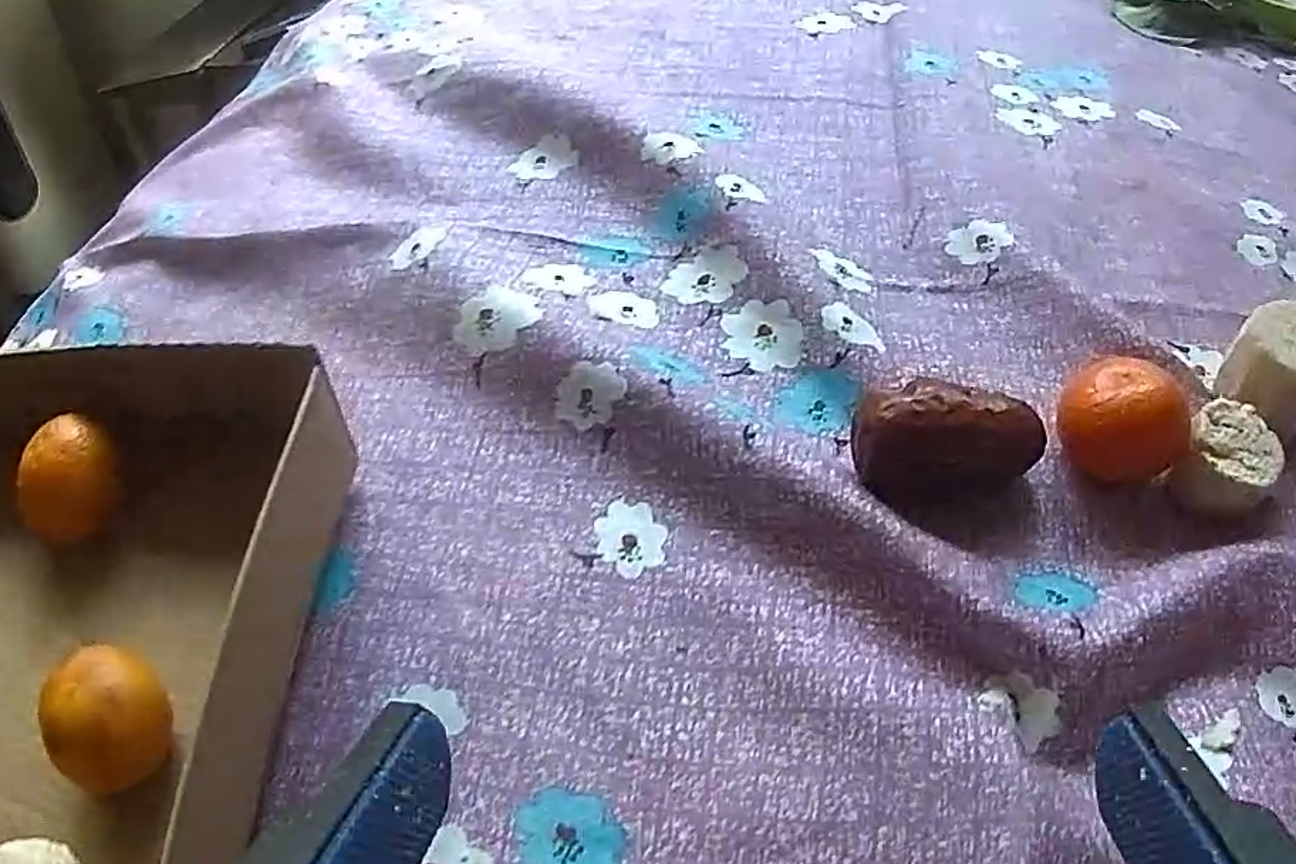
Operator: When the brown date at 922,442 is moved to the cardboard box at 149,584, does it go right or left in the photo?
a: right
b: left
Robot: b
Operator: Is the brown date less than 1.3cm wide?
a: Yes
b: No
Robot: b
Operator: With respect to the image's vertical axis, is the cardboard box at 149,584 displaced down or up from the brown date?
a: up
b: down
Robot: b
